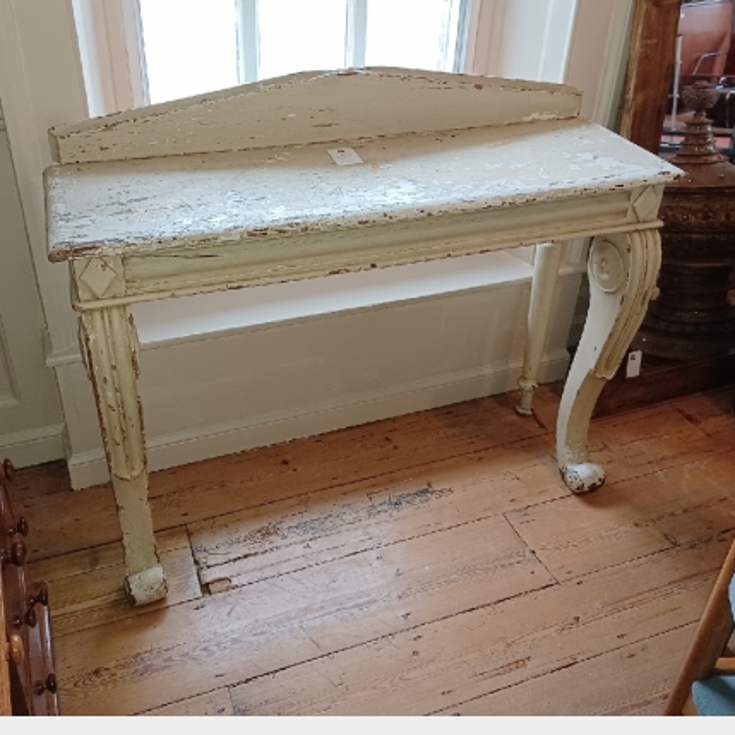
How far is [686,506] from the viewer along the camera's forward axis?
2.04 metres

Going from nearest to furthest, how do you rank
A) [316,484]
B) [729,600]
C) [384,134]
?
1. [729,600]
2. [384,134]
3. [316,484]

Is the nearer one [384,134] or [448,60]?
[384,134]

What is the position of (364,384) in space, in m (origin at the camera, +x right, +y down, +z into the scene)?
(-0.01, 0.05, 2.20)

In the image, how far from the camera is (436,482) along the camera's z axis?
6.82ft

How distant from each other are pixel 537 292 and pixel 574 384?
1.07 feet

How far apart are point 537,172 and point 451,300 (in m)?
0.66

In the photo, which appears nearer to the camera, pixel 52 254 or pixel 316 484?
pixel 52 254

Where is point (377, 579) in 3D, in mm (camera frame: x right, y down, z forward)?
(23, 493, 1808)

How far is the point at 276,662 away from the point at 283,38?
59.7 inches

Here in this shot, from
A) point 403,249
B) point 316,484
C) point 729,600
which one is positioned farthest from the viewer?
point 316,484

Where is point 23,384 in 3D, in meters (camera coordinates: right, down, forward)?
(-0.89, 0.04, 1.92)

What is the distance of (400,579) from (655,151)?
4.39ft

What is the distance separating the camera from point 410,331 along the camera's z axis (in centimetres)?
216

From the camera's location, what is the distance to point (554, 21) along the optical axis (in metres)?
1.88

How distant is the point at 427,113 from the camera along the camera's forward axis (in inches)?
67.0

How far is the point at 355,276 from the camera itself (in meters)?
2.18

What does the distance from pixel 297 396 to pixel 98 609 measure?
739 mm

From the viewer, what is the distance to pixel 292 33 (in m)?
1.93

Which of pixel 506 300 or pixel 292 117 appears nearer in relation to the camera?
pixel 292 117

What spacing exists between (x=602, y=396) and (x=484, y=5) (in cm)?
119

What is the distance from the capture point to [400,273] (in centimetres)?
222

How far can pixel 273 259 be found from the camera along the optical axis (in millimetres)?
1346
